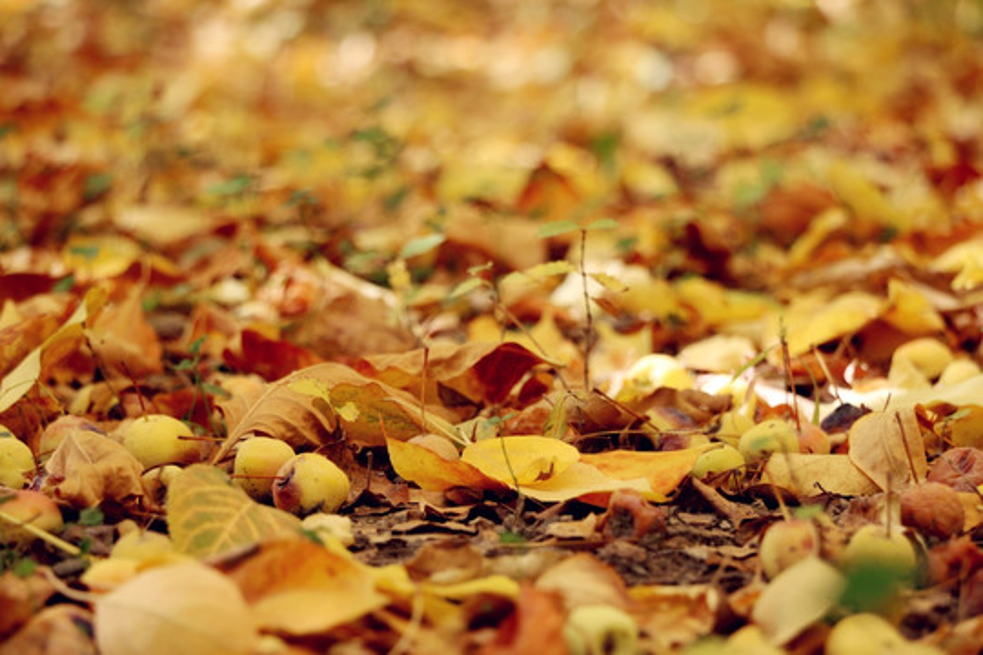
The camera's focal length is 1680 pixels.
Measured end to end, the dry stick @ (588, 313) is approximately 7 cm.
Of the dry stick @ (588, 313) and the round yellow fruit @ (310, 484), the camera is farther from the dry stick.
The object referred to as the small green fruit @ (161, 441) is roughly 3 cm long.
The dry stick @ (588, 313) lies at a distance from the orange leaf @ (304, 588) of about 22 cm.
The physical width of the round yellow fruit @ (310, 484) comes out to 3 cm.
